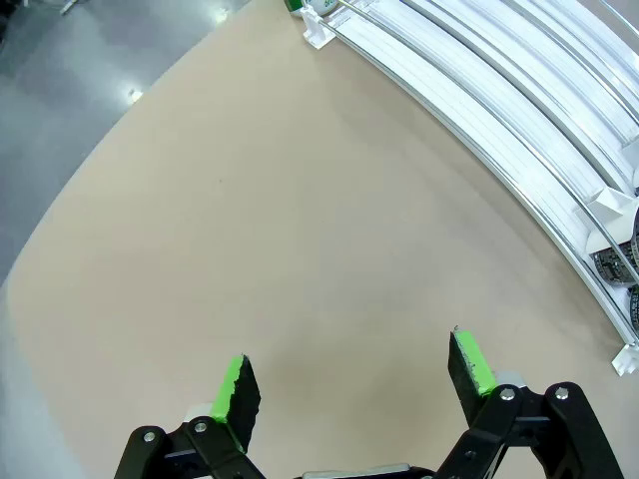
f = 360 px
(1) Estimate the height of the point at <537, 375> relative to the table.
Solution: 0mm
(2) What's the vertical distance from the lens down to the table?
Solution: 250mm
